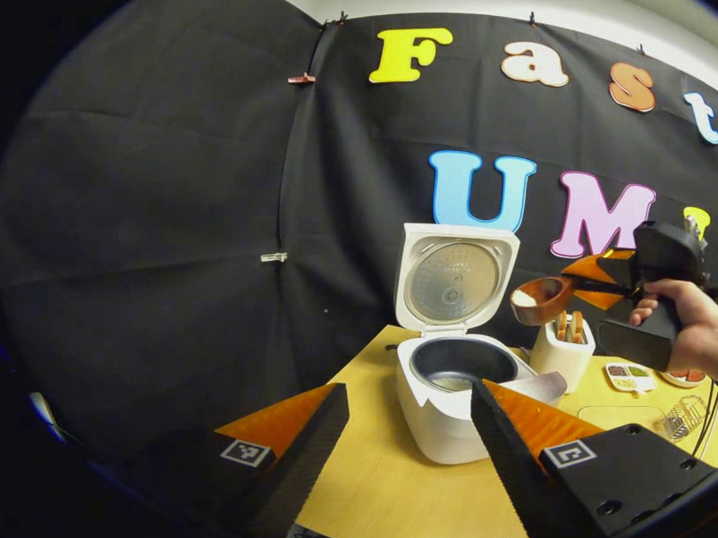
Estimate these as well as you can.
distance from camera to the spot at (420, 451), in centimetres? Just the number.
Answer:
40.2
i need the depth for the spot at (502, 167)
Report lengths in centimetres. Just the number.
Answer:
73.4
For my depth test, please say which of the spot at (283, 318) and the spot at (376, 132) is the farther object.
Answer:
spot at (283, 318)
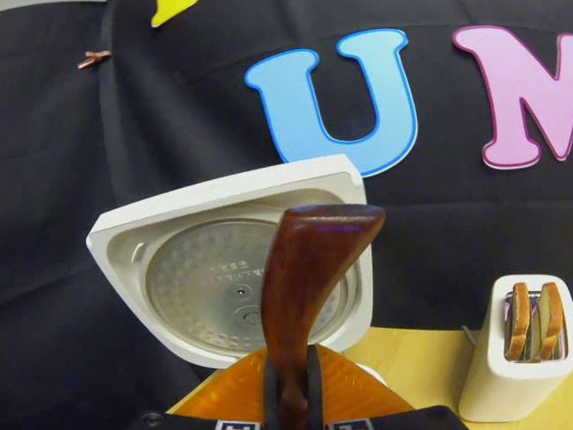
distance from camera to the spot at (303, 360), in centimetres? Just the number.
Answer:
10.7
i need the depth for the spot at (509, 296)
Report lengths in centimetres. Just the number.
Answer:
27.7
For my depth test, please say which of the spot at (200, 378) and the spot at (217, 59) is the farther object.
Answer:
spot at (200, 378)
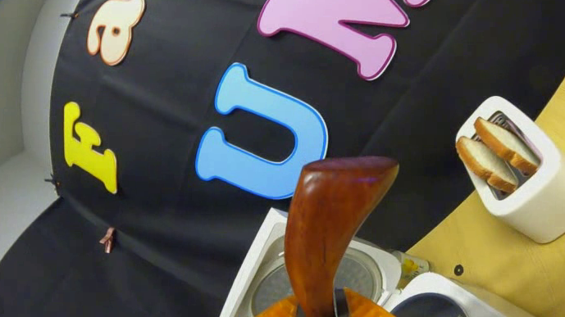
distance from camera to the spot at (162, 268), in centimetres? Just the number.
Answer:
76.7
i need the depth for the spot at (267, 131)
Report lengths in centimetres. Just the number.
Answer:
60.8
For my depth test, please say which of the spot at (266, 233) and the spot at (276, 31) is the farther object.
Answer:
spot at (276, 31)
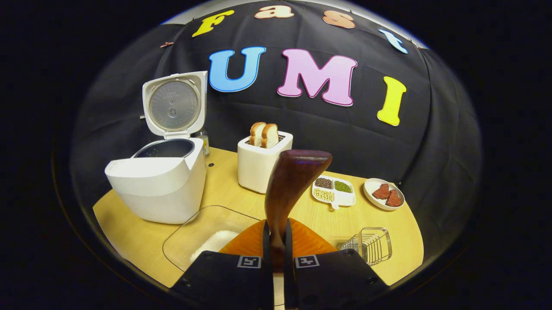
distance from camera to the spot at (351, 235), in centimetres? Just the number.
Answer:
27.0
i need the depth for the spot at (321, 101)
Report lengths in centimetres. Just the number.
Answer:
56.6
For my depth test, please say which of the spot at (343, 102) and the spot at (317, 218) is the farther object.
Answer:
spot at (343, 102)
